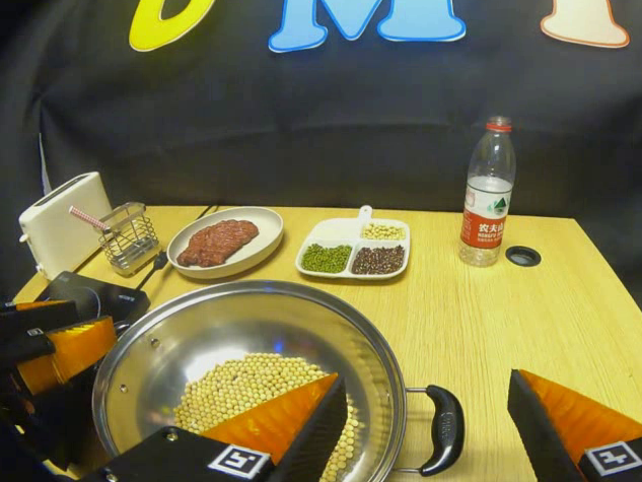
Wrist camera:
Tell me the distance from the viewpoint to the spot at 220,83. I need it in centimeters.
59.2
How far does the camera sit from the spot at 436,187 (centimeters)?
55.5
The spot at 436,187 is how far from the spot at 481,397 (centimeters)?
42.8
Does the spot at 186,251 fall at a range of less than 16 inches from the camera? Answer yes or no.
no
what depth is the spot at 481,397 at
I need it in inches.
9.3
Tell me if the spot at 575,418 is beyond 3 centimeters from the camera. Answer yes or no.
yes
